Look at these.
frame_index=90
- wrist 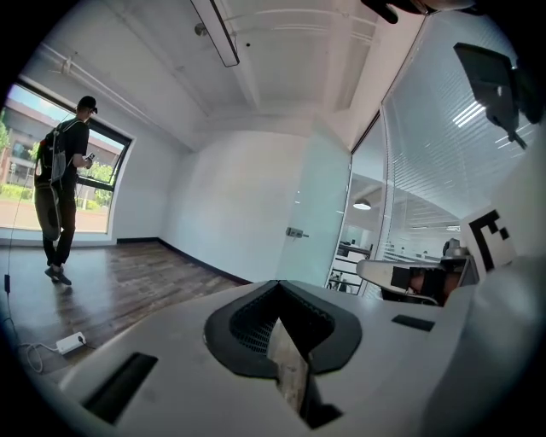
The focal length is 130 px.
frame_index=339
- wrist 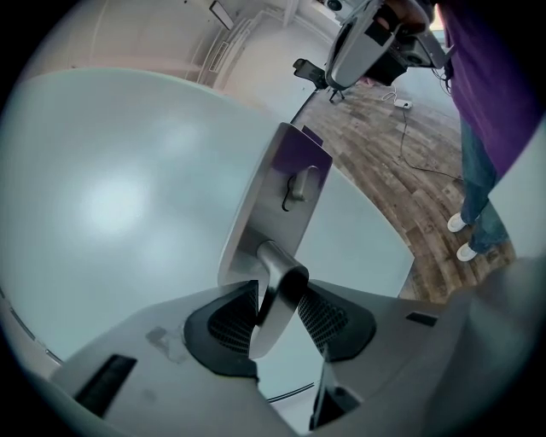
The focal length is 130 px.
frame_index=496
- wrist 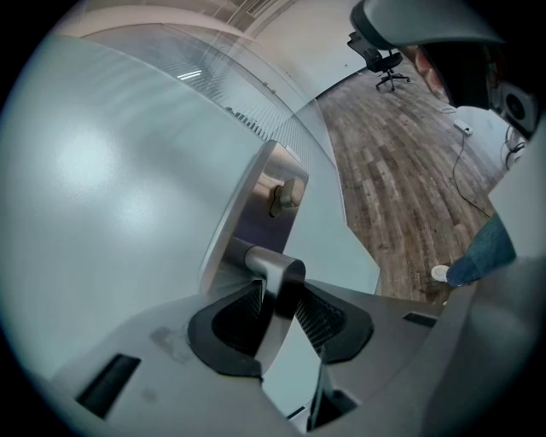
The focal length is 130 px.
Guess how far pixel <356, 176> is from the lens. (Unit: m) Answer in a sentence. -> Seen from the camera, pixel <356, 176> lies at a depth of 1.18 m.
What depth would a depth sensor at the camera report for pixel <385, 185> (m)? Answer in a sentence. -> By my estimate, pixel <385, 185> is 0.92 m from the camera.
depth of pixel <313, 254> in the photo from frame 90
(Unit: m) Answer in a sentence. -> Pixel <313, 254> in the photo from frame 90 has a depth from the camera of 1.33 m.
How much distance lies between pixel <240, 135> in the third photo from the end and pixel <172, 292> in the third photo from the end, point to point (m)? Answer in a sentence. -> The actual distance between pixel <240, 135> in the third photo from the end and pixel <172, 292> in the third photo from the end is close to 2.57 m.
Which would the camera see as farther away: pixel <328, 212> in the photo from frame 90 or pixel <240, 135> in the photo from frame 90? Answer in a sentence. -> Ranking pixel <328, 212> in the photo from frame 90 and pixel <240, 135> in the photo from frame 90 by depth, the farther comes out as pixel <240, 135> in the photo from frame 90.
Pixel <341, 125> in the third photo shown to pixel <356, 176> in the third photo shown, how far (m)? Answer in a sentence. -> As the crow flies, pixel <341, 125> in the third photo shown to pixel <356, 176> in the third photo shown is 1.25 m.
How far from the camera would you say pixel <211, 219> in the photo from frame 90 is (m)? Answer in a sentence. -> In camera coordinates, pixel <211, 219> in the photo from frame 90 has a depth of 1.99 m.
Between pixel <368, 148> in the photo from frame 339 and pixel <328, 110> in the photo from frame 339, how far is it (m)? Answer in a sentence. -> The vector from pixel <328, 110> in the photo from frame 339 to pixel <368, 148> in the photo from frame 339 has a length of 1.82 m.
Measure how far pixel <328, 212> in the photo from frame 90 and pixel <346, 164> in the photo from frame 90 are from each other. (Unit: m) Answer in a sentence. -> The distance from pixel <328, 212> in the photo from frame 90 to pixel <346, 164> in the photo from frame 90 is 0.83 m.
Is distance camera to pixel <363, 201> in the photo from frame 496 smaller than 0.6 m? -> no
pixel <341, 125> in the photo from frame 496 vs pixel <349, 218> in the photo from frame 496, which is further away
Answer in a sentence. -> Ranking pixel <341, 125> in the photo from frame 496 and pixel <349, 218> in the photo from frame 496 by depth, the farther comes out as pixel <341, 125> in the photo from frame 496.
